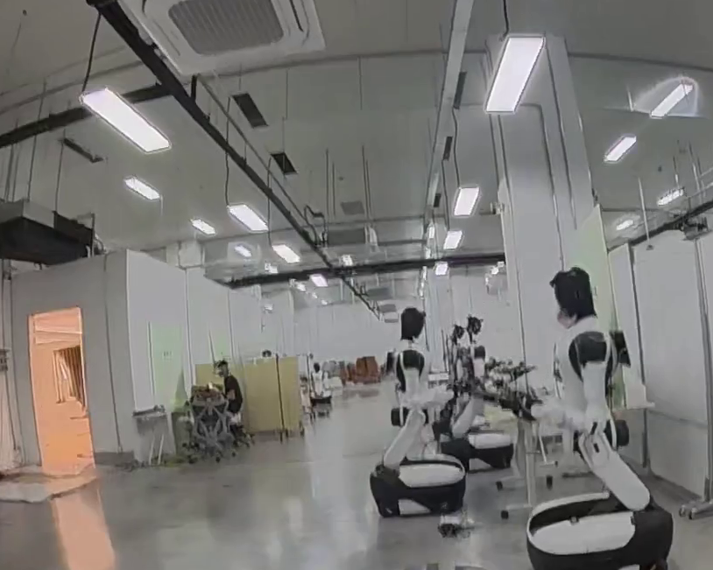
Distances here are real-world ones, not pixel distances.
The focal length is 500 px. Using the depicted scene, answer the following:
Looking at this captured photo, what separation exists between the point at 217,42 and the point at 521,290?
4314mm

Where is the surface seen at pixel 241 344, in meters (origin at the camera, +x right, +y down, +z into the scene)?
(-1.923, 0.942, 8.151)

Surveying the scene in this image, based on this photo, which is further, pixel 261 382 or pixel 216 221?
pixel 216 221

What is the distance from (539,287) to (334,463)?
10.686 ft

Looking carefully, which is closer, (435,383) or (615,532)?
(615,532)

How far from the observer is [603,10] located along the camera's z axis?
5070 millimetres

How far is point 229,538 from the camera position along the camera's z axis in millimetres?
3382

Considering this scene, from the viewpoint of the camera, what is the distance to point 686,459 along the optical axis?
2.799 metres

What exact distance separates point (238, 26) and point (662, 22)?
5301mm

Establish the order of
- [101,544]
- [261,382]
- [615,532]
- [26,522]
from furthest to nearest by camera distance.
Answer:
[261,382] > [26,522] > [101,544] > [615,532]

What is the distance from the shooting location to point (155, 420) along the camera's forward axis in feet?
22.815

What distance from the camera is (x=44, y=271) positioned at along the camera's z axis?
23.313 feet

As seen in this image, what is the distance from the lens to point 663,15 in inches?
192.48

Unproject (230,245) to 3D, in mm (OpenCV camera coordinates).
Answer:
(-2210, -721, 8677)

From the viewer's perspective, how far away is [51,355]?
7159 millimetres

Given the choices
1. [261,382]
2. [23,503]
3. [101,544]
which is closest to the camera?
[101,544]

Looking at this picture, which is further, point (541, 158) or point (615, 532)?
point (541, 158)

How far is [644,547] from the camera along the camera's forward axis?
5.805ft

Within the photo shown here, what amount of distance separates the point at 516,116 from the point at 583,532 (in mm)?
5384

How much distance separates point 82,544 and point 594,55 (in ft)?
26.792

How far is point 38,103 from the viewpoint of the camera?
5.718m

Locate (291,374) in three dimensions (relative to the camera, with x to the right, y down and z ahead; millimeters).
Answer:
(-1030, 1360, 7651)

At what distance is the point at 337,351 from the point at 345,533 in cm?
477.2
